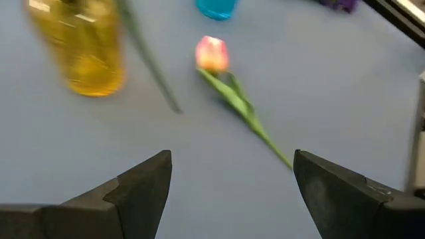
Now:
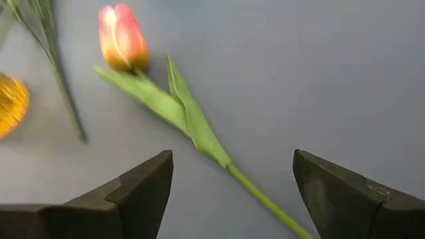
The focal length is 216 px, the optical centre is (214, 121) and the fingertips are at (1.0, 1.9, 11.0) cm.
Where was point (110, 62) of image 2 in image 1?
[207, 68]
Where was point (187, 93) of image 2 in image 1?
[246, 97]
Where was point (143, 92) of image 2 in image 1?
[225, 90]
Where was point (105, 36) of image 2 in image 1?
[207, 52]
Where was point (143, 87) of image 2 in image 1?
[224, 86]
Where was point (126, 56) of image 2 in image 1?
[220, 66]
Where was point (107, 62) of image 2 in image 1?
[204, 67]
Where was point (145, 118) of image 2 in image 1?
[218, 107]
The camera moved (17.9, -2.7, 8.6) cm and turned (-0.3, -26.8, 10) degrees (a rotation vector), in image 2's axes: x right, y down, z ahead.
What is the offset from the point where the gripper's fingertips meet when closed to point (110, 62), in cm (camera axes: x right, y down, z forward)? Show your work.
Same point in image 1: (207, 68)
Lens distortion: small
Without the rotation = (207, 68) rotated by (0.3, 26.8, -10) degrees = (303, 55)
Disparity in x = 303 - 110 = 193 px
Pixels from centre = 303 - 214 = 89 px
Depth = (focal length · move right - pixels from centre · move ahead) / disparity = (216 · 17.9 - 89 · 8.6) / 193 = (3866.4 - 765.4) / 193 = 3101 / 193 = 16.1 cm
Right of the camera = (x - centre x) · depth / focal length = (110 - 214) · 16.1 / 216 = -7.8 cm
Down from the camera = (y - centre y) · depth / focal length = (62 - 121) · 16.1 / 216 = -4.4 cm
From the fingertips = (right, down, depth) - fingertips = (-7.8, -4.4, 16.1) - (1.0, 1.9, 11.0) = (-8.8, -6.3, 5.1) cm
If I closed now, would that point be between the fingertips? no
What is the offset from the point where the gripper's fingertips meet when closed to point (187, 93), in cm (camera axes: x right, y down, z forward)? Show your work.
Same point in image 1: (246, 97)
Lens distortion: small
Without the rotation = (246, 97) rotated by (0.3, 26.8, -10) degrees = (360, 74)
Disparity in x = 360 - 187 = 173 px
Pixels from centre = 360 - 214 = 146 px
Depth = (focal length · move right - pixels from centre · move ahead) / disparity = (216 · 17.9 - 146 · 8.6) / 173 = (3866.4 - 1255.6) / 173 = 2610.8 / 173 = 15.1 cm
Right of the camera = (x - centre x) · depth / focal length = (187 - 214) · 15.1 / 216 = -1.9 cm
Down from the camera = (y - centre y) · depth / focal length = (93 - 121) · 15.1 / 216 = -2.0 cm
From the fingertips = (right, down, depth) - fingertips = (-1.9, -2.0, 15.1) - (1.0, 1.9, 11.0) = (-2.9, -3.9, 4.1) cm
If I closed now, would that point be between the fingertips? no
